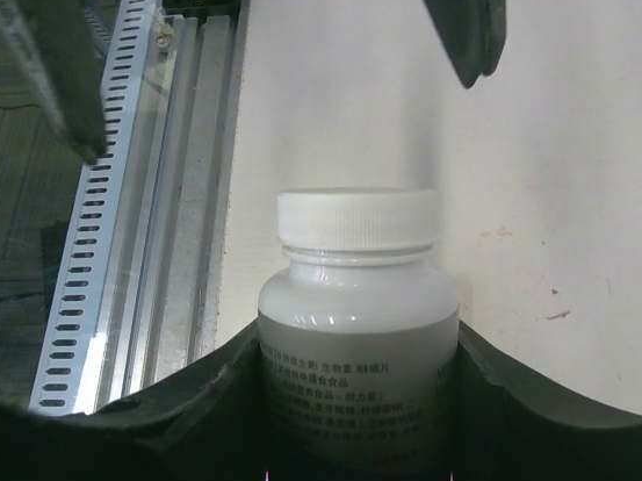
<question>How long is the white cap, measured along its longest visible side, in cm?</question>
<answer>3.6 centimetres.</answer>
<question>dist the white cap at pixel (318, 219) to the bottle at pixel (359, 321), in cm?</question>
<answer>2.3 centimetres.</answer>
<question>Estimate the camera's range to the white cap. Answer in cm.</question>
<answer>9.5 centimetres.</answer>
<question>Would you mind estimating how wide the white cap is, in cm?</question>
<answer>1.3 centimetres.</answer>
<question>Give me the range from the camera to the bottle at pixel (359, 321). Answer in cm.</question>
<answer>9.3 centimetres.</answer>
